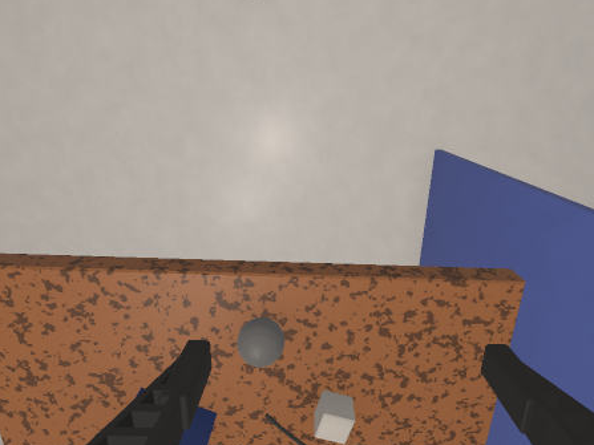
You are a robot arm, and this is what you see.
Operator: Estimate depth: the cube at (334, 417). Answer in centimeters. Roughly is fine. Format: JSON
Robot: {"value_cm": 34}
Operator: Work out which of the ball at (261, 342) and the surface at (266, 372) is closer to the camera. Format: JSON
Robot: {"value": "ball at (261, 342)"}
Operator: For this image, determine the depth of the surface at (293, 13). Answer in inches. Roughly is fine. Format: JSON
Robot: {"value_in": 41}
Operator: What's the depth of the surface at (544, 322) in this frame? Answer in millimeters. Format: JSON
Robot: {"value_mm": 594}
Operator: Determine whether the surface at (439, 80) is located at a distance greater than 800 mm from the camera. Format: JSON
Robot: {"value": true}
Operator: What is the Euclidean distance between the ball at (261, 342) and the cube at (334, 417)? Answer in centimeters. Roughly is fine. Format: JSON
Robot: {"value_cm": 11}
